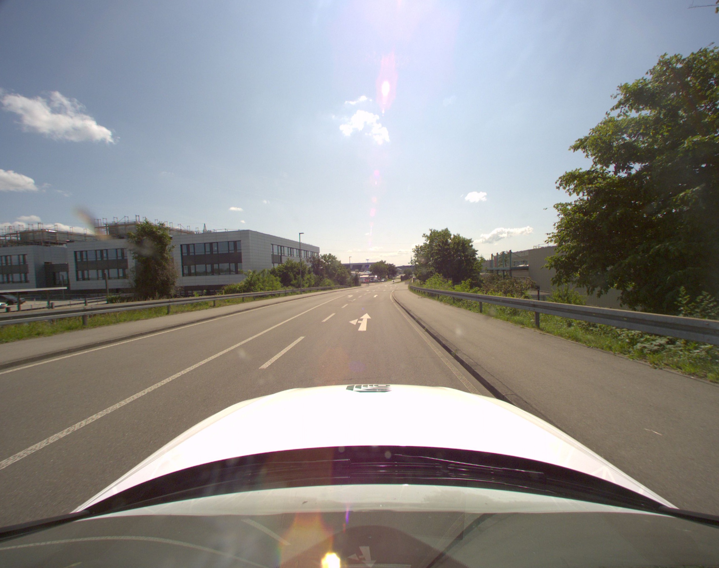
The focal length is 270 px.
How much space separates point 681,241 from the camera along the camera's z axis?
5.60 metres

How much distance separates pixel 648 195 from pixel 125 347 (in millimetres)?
13691

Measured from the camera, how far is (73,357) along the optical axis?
5806 millimetres

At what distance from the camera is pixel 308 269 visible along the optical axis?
51.1m

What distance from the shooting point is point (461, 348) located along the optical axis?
18.4 ft

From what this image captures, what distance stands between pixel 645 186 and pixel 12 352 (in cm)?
1481

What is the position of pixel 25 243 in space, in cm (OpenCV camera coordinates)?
(-8603, -969, 6827)

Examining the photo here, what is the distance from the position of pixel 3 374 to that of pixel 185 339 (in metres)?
3.09

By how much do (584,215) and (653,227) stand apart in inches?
78.5

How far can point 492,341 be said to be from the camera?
596 centimetres

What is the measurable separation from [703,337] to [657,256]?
3.24 m

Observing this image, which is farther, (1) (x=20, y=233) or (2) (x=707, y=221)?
(1) (x=20, y=233)

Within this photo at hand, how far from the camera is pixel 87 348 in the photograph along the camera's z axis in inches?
260

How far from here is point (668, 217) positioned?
6258 mm

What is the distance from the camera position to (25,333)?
7.86 meters

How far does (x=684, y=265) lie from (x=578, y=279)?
114 inches

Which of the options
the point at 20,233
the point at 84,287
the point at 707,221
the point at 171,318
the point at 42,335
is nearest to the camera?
the point at 707,221

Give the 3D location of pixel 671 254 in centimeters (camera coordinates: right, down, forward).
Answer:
(734, -66, 644)

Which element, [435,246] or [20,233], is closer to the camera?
[435,246]

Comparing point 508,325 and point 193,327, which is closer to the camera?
point 508,325

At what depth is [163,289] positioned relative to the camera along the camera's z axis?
16.6 m

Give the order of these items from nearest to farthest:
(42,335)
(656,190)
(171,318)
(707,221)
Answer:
(707,221)
(656,190)
(42,335)
(171,318)

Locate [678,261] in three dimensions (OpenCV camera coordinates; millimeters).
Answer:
(6842, -449, 5859)
